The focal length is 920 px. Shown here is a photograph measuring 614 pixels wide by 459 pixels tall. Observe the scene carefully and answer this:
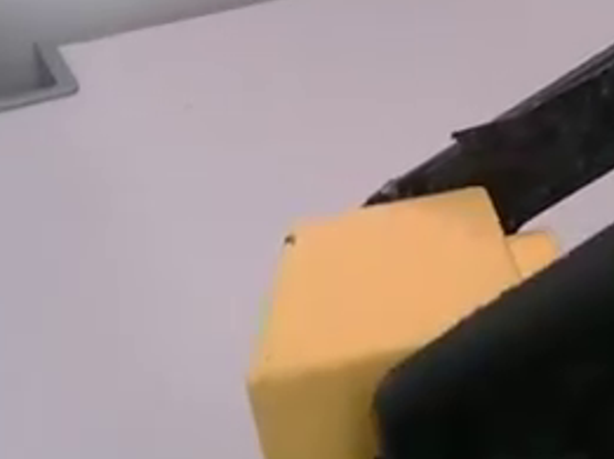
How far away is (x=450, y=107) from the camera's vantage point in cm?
41.7

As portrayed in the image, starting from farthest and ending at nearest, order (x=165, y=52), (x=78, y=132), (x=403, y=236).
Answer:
(x=165, y=52)
(x=78, y=132)
(x=403, y=236)

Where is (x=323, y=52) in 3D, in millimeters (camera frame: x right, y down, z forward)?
(9, -83, 436)

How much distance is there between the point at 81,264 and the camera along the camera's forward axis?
13.47 inches

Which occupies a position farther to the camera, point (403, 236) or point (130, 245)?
point (130, 245)

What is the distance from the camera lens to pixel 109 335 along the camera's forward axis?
0.32 m

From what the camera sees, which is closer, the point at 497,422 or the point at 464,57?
the point at 497,422

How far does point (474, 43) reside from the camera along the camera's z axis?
17.77 inches

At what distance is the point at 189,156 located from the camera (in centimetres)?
38.1

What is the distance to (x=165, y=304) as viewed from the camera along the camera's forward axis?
33.2 centimetres

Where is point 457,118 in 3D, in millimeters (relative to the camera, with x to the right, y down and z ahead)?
(69, -50, 412)

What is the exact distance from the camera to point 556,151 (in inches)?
3.48

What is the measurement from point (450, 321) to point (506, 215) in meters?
0.03

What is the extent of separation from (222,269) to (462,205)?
26.6 centimetres

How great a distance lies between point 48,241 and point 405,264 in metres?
0.29

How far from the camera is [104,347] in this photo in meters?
0.32

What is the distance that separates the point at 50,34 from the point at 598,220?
0.26 meters
